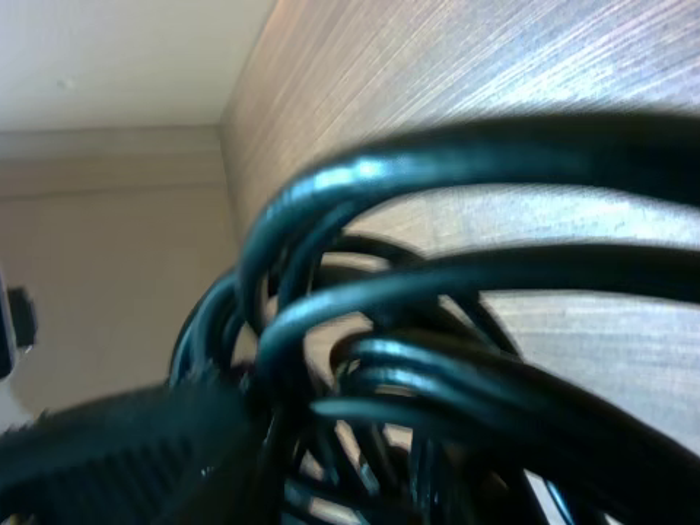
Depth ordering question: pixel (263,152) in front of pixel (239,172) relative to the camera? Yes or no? Yes
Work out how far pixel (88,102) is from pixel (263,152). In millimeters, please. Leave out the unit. 287
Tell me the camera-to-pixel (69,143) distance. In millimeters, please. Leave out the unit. 800
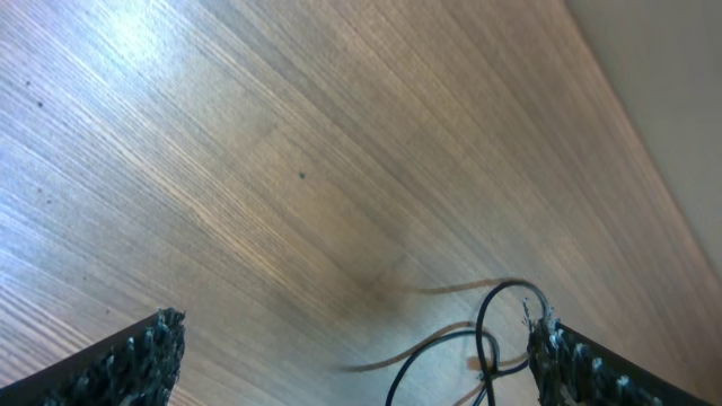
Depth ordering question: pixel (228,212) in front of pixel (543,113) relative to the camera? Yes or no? Yes
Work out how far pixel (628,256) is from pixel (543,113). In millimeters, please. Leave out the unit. 225
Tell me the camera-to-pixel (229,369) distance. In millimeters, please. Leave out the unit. 323
